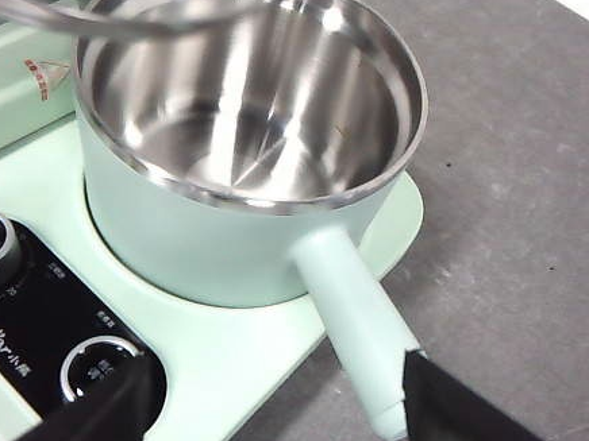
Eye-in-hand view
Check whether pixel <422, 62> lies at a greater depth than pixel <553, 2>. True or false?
false
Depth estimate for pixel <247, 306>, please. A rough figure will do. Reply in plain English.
About 12 in from the camera.
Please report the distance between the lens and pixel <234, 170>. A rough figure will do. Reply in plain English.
Its depth is about 13 in.
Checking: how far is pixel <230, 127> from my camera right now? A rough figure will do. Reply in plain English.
14 in.
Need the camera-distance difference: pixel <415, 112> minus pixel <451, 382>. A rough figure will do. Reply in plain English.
Depth difference is 6 in.
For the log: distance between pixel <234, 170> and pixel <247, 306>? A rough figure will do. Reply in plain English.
Best guess: 3 in.
